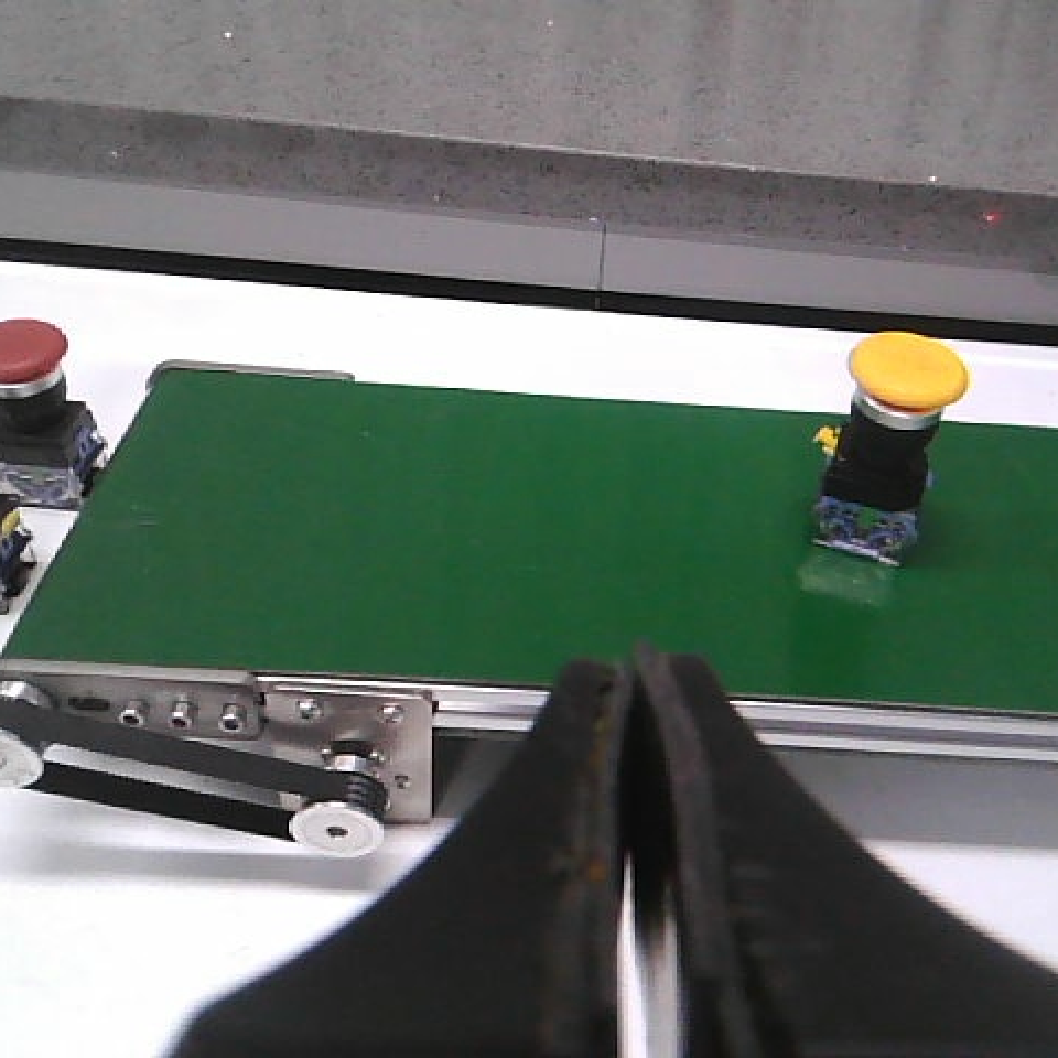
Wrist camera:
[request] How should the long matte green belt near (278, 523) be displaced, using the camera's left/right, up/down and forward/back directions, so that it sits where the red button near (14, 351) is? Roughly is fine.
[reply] left by 12 cm, up by 6 cm, forward by 5 cm
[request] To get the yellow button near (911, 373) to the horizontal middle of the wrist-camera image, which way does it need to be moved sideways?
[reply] left
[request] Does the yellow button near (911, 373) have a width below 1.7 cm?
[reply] no
